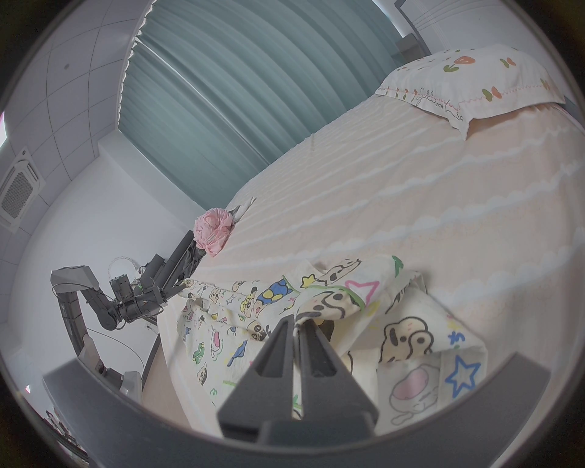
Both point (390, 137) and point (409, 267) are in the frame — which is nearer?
point (409, 267)

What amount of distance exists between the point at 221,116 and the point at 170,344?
5.979 feet

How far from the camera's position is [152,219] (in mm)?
1961

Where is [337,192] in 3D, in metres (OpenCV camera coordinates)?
(0.086, -0.080, 0.289)

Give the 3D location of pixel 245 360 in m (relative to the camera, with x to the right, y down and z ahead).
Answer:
(-0.058, 0.157, 0.161)

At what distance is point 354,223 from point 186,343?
1.449 ft

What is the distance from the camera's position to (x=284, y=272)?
0.243 m

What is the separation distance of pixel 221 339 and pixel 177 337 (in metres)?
0.329

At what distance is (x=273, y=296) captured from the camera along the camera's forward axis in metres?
0.185

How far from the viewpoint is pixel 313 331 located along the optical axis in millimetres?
73

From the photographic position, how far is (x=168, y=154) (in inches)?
68.07

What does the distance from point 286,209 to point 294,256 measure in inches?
7.16

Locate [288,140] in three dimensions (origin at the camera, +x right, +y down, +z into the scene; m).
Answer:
(-0.036, -0.896, 1.367)

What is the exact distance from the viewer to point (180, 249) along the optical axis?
2.148 metres

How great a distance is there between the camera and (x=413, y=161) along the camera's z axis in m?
0.197

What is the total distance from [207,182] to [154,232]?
118.1 centimetres

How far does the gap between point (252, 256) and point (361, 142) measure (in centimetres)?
40.3

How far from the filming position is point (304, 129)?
1261 millimetres

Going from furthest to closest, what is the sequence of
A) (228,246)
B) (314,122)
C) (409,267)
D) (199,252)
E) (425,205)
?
(314,122) → (199,252) → (228,246) → (425,205) → (409,267)

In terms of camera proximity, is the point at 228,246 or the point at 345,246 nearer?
the point at 345,246

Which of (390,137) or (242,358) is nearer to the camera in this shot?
(242,358)

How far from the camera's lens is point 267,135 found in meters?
1.372

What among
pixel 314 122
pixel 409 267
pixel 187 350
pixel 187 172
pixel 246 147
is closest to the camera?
pixel 409 267
